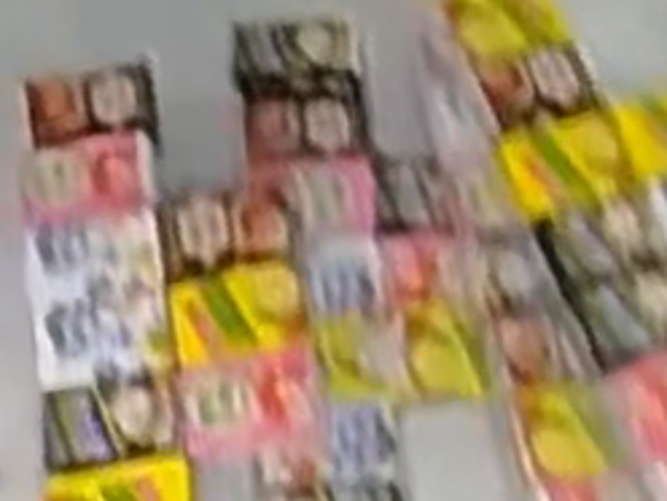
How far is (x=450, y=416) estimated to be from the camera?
0.36 metres

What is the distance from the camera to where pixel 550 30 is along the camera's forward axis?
0.38m

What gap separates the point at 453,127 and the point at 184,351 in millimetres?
70

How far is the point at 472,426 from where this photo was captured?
0.36 m

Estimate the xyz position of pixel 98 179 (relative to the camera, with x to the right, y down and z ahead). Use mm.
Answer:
(-46, -14, 371)

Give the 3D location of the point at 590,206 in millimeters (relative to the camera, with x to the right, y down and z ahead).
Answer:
(49, -8, 364)

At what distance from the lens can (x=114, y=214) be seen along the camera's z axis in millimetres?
366

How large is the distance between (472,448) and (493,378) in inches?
0.53

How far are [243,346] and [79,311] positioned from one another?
0.03 meters

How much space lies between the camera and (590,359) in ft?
1.17

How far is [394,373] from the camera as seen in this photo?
1.178ft

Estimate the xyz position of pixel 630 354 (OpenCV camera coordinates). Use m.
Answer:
(0.055, 0.019, 0.352)

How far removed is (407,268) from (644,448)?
0.06 metres

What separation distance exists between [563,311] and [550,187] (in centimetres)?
2.4

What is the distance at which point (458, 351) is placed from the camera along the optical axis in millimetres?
362

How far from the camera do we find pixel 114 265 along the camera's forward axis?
362 mm

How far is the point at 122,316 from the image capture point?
35.8cm
